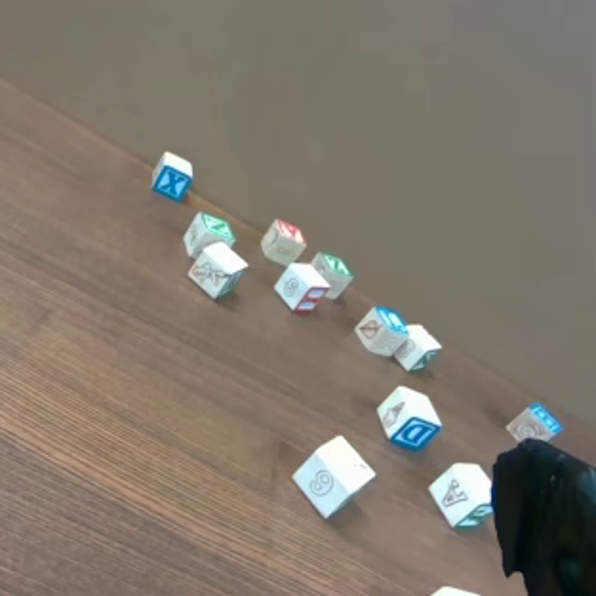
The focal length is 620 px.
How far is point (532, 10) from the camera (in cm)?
51.8
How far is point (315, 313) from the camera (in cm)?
55.6
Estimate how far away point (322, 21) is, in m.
0.548
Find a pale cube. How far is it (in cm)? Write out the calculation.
Pixel: (461, 492)
Opposite edges: (449, 469), (480, 521)
Size in the image = √((480 - 449)² + (521 - 469)²) = 61 px
Actual size ≈ 3.9 cm
Depth = focal length × actual size / size in the image = 620 × 3.9 / 61 = 39.6 cm
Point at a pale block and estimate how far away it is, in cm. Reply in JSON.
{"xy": [381, 330], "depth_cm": 54.8}
